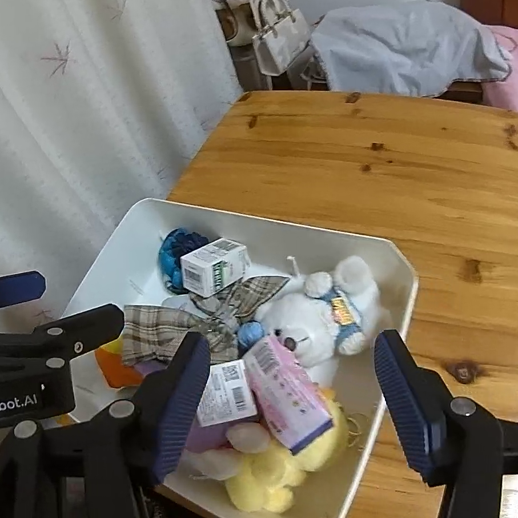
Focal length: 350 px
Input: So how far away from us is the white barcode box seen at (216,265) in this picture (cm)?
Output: From the viewpoint of this photo, the white barcode box seen at (216,265) is 32.0 centimetres away.
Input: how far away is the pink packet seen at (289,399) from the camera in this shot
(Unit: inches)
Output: Along the camera's viewing axis, the pink packet seen at (289,399) is 8.8 inches out.
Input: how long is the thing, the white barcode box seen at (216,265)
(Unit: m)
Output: The overall length of the white barcode box seen at (216,265) works out to 0.071 metres.
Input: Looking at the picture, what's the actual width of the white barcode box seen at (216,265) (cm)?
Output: The width of the white barcode box seen at (216,265) is 4.4 centimetres.
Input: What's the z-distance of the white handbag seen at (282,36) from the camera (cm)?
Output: The camera is separated from the white handbag seen at (282,36) by 82.8 centimetres.
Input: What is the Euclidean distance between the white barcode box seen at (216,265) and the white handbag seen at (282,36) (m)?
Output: In the real scene, the white barcode box seen at (216,265) and the white handbag seen at (282,36) are separated by 0.785 metres, point to point.
